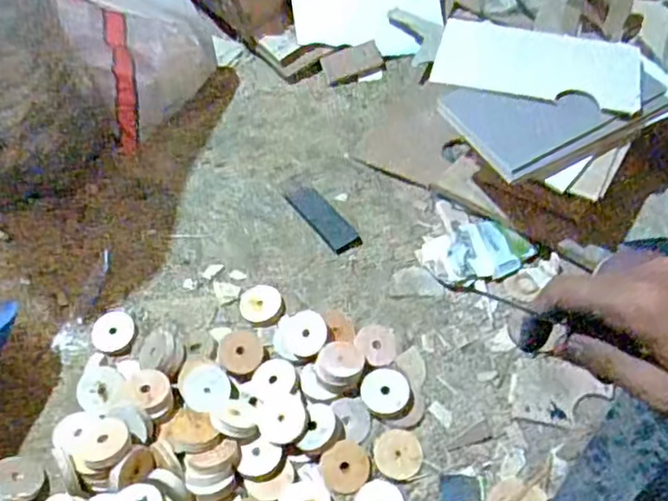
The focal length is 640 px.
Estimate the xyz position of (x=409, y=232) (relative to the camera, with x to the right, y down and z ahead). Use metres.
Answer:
(0.097, -0.023, 0.831)

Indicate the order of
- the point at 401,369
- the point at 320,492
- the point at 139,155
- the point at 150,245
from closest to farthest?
the point at 320,492 → the point at 401,369 → the point at 150,245 → the point at 139,155

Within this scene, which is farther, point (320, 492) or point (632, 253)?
point (632, 253)

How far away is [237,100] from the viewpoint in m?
0.985

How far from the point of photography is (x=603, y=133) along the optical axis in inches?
28.42

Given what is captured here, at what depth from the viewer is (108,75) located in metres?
0.904

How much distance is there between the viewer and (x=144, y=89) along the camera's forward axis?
92.7 centimetres

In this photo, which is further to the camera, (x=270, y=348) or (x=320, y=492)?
(x=270, y=348)

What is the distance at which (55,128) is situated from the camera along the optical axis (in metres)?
0.817

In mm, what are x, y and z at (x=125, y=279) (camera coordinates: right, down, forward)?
(-269, 37, 828)

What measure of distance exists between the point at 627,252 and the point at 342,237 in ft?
1.111

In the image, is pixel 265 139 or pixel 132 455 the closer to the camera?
pixel 132 455

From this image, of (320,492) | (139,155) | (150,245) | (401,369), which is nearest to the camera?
(320,492)

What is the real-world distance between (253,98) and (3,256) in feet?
1.372

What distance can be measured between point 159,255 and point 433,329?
1.205ft

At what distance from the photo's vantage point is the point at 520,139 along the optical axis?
711 millimetres

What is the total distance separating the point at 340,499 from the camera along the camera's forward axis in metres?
0.642

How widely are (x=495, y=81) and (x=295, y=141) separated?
29.0 centimetres

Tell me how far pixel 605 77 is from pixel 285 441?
552 millimetres

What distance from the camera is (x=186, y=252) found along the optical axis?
2.771ft

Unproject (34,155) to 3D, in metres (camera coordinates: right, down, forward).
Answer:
(-0.383, -0.121, 0.820)

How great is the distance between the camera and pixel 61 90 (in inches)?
31.62

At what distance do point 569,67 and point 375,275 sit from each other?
34.2 cm
